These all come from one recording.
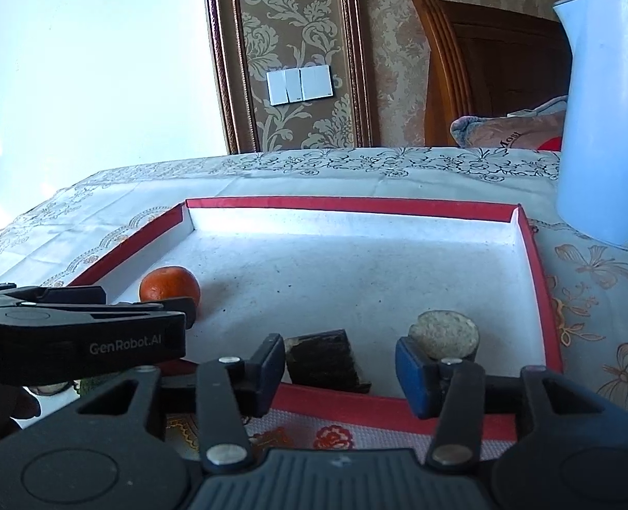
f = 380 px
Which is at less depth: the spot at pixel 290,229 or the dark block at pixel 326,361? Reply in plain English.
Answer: Looking at the spot at pixel 290,229 and the dark block at pixel 326,361, the camera sits closer to the dark block at pixel 326,361.
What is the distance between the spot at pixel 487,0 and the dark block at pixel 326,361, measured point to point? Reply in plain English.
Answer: Taking depth into account, the spot at pixel 487,0 and the dark block at pixel 326,361 are 1525 mm apart.
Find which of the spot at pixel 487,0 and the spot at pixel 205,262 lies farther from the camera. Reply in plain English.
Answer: In this photo, of the spot at pixel 487,0 and the spot at pixel 205,262, the more distant one is the spot at pixel 487,0.
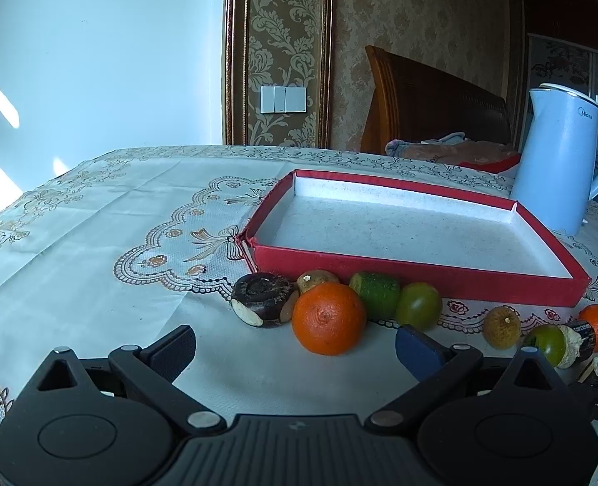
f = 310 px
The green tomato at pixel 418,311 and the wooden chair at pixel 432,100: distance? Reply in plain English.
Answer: The green tomato at pixel 418,311 and the wooden chair at pixel 432,100 are 1532 mm apart.
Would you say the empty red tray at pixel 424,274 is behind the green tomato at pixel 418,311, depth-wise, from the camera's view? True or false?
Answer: True
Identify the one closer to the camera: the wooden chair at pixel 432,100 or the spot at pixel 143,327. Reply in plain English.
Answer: For the wooden chair at pixel 432,100 versus the spot at pixel 143,327, closer to the camera is the spot at pixel 143,327.
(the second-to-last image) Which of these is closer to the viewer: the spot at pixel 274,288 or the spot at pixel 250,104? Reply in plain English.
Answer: When the spot at pixel 274,288 and the spot at pixel 250,104 are compared by distance to the camera, the closer is the spot at pixel 274,288.
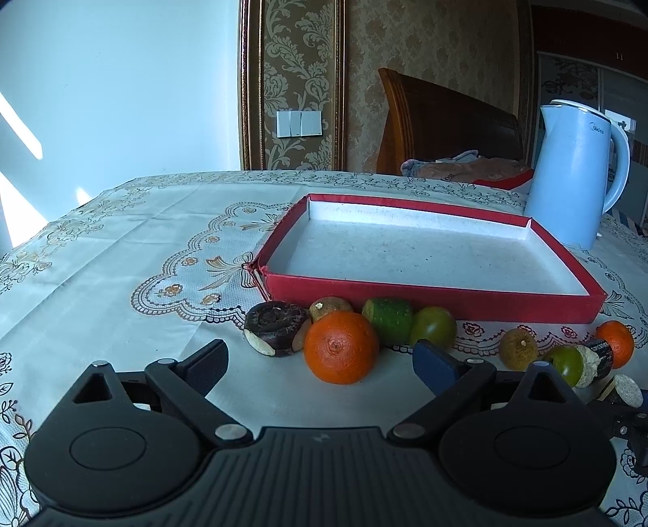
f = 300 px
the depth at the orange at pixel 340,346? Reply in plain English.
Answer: Measured from the camera, the orange at pixel 340,346 is 162 mm away.
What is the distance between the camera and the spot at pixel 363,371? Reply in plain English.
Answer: The camera sees the spot at pixel 363,371 at a depth of 166 mm.
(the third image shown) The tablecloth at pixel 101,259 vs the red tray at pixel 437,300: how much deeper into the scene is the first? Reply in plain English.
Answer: Subtracting the depth of the red tray at pixel 437,300 from that of the tablecloth at pixel 101,259 gives 89 mm.
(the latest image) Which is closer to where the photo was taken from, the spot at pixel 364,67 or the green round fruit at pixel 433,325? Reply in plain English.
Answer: Between the green round fruit at pixel 433,325 and the spot at pixel 364,67, the nearer to the camera turns out to be the green round fruit at pixel 433,325.
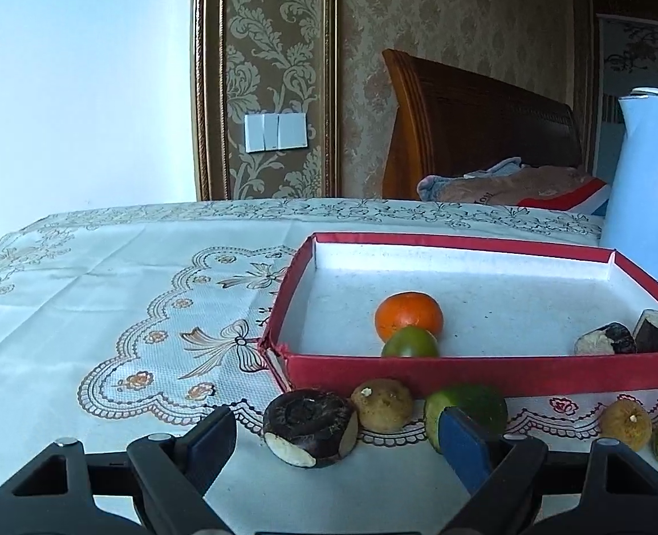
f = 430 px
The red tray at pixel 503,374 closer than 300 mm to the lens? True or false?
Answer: True
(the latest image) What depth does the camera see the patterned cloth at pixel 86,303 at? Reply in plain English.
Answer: The patterned cloth at pixel 86,303 has a depth from the camera of 339 mm.
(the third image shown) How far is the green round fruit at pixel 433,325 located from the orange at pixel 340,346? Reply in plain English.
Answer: The segment joining the green round fruit at pixel 433,325 and the orange at pixel 340,346 has a length of 64 mm.
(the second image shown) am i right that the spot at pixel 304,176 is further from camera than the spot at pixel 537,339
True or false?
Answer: True
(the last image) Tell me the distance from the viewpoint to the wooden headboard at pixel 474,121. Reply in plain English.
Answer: The scene depth at the wooden headboard at pixel 474,121 is 1482 mm.
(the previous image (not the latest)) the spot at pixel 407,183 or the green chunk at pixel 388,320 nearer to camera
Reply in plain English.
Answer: Of the spot at pixel 407,183 and the green chunk at pixel 388,320, the one in front from the camera's view is the green chunk at pixel 388,320.
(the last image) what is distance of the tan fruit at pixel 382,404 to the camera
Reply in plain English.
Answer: The camera's distance to the tan fruit at pixel 382,404 comes out to 197 mm.
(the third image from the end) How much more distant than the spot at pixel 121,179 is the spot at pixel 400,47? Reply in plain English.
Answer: The offset in depth of the spot at pixel 400,47 relative to the spot at pixel 121,179 is 767 mm.
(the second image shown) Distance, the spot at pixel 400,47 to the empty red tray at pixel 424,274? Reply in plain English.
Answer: Straight-line distance, the spot at pixel 400,47 to the empty red tray at pixel 424,274: 1460 mm.
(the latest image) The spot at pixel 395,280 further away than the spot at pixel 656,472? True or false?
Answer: True
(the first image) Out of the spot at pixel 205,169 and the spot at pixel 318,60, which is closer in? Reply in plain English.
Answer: Between the spot at pixel 205,169 and the spot at pixel 318,60, the one more in the foreground is the spot at pixel 205,169.
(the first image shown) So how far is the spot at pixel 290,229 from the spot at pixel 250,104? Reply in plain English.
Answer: The real-world distance between the spot at pixel 290,229 and the spot at pixel 250,104 is approximately 688 mm.
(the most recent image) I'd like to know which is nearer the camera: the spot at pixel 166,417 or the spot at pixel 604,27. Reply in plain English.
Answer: In the depth comparison of the spot at pixel 166,417 and the spot at pixel 604,27, the closer one is the spot at pixel 166,417.
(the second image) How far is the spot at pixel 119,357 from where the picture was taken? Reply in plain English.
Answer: Seen from the camera, the spot at pixel 119,357 lies at a depth of 81 mm.
